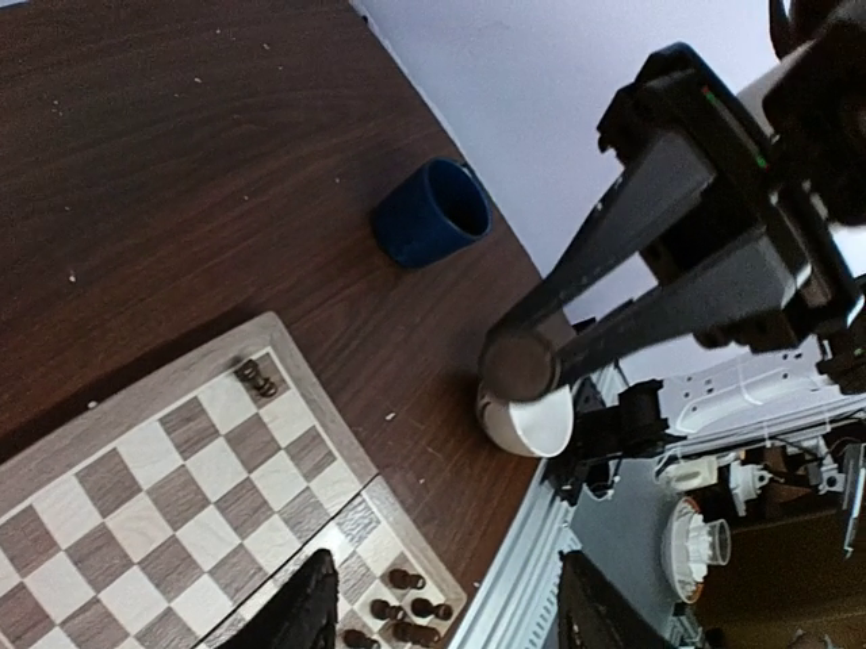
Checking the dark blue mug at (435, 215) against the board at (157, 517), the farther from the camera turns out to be the dark blue mug.
